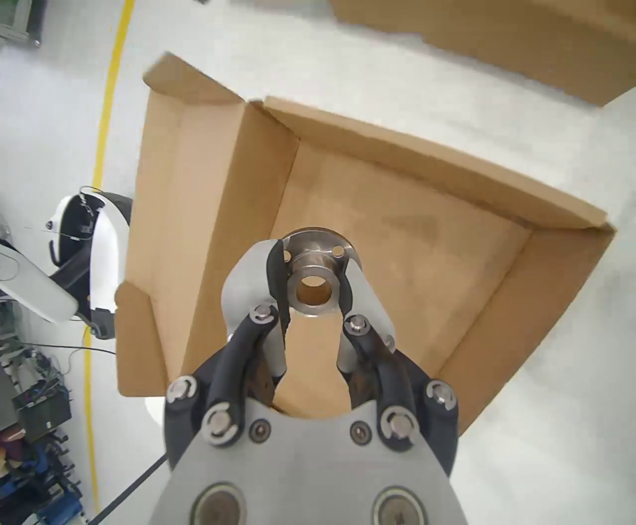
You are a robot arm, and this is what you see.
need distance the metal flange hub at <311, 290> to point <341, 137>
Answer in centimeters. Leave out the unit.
11
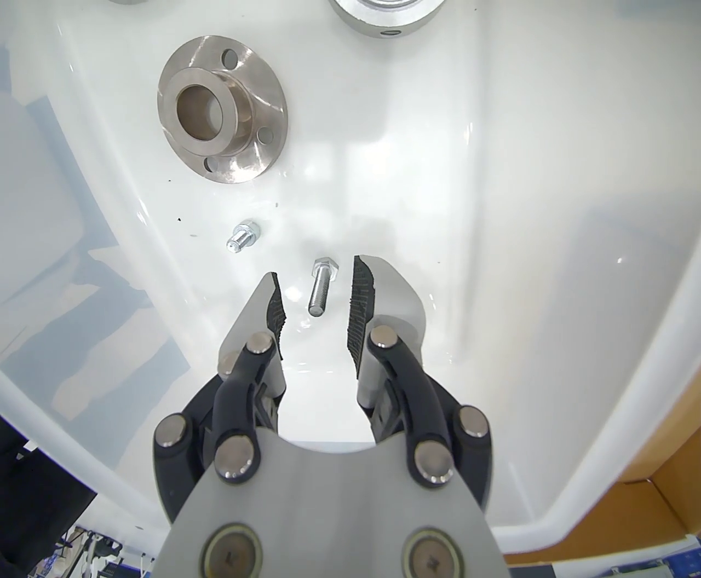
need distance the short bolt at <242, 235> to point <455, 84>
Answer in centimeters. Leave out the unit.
12
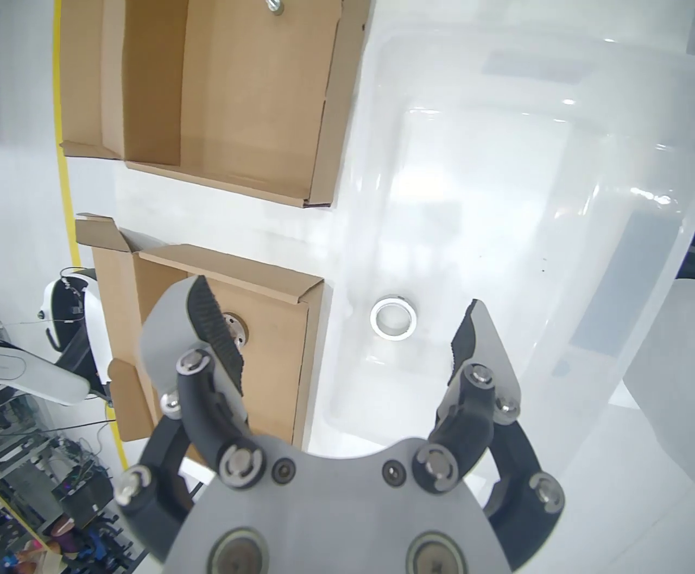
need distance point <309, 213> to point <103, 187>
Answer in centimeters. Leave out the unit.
164
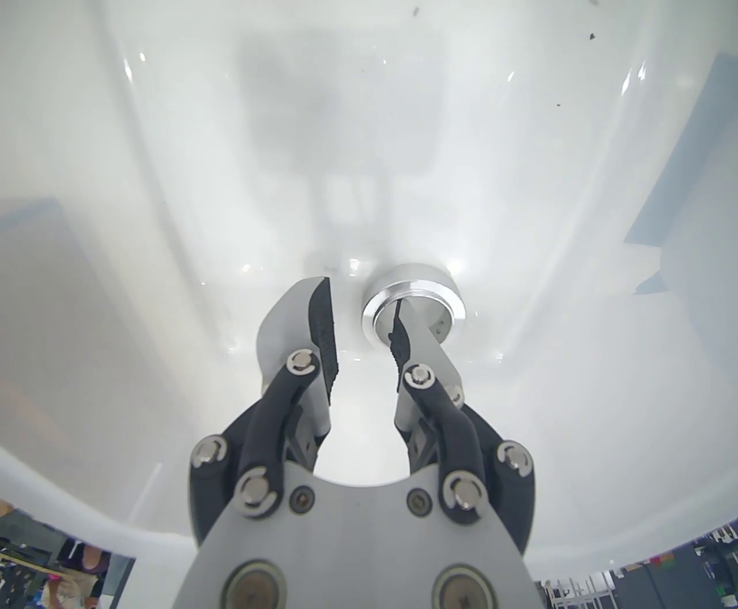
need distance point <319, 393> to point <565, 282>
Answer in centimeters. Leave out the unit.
13
